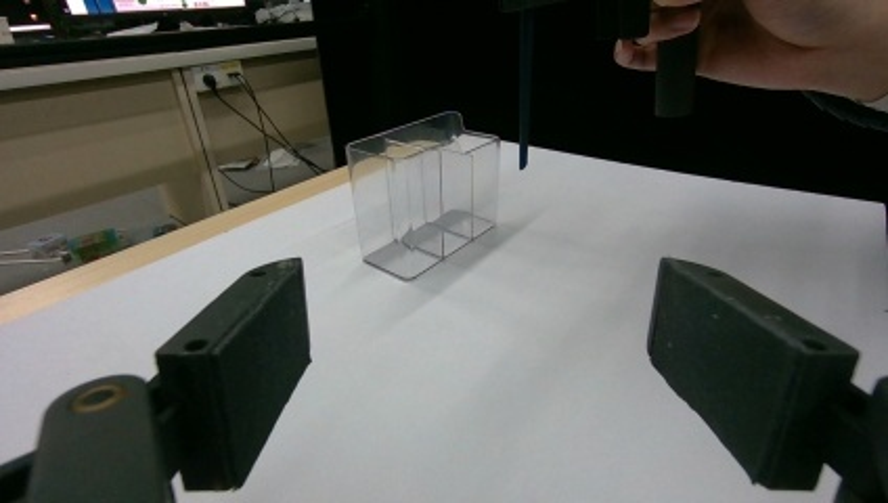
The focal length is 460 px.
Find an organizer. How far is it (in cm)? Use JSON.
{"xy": [424, 166], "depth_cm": 33.3}
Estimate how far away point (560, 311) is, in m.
0.330
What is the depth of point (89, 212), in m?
1.805
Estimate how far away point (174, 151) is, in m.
1.541
